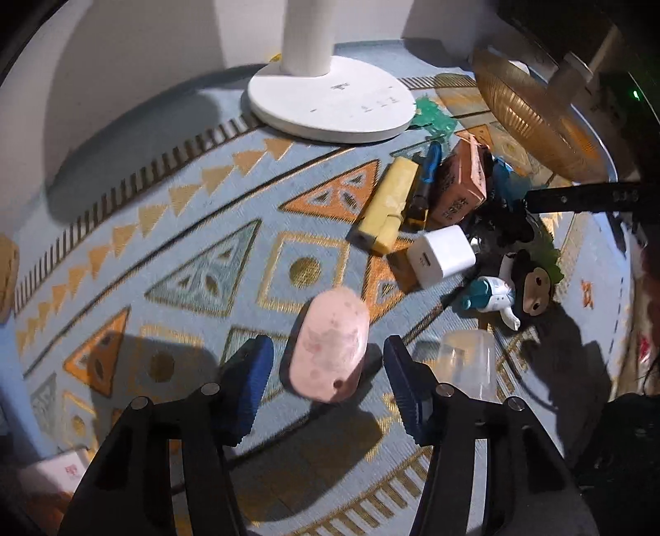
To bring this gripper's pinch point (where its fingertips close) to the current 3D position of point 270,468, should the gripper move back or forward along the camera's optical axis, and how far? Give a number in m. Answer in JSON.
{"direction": "back", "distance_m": 0.027}

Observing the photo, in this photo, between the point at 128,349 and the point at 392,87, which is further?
the point at 392,87

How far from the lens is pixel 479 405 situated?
63mm

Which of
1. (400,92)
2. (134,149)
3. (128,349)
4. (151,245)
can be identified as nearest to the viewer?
(128,349)

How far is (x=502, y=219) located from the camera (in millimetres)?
134

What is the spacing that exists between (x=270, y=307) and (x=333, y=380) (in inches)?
2.00

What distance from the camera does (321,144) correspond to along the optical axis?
177mm

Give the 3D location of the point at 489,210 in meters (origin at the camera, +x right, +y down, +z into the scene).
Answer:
(0.108, -0.043, 0.140)

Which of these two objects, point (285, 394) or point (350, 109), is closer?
point (285, 394)

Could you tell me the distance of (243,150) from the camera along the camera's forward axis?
6.58 inches

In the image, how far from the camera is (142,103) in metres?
0.162

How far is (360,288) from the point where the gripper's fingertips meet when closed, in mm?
35

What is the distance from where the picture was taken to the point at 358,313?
12.9 cm

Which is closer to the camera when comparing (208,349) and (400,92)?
(208,349)

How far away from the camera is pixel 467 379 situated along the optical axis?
131 millimetres

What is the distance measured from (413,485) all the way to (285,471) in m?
0.076

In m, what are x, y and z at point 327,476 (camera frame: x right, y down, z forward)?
(0.000, 0.108, 0.105)

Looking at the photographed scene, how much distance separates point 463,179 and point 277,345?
5.55 inches

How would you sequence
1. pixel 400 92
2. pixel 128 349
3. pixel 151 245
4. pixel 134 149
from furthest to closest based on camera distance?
pixel 400 92, pixel 134 149, pixel 151 245, pixel 128 349

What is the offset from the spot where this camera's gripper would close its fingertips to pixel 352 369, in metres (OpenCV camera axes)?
(0.012, 0.011, -0.013)

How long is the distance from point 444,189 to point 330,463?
0.175 metres

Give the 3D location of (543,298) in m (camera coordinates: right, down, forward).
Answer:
(0.139, 0.015, 0.118)

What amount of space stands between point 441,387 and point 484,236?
11.9 centimetres

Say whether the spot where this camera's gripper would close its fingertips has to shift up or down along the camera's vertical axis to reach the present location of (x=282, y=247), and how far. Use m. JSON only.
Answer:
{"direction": "up", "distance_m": 0.051}

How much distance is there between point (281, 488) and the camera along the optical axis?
0.326 feet

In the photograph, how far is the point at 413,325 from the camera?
139 mm

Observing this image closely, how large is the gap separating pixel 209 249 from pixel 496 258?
0.187 m
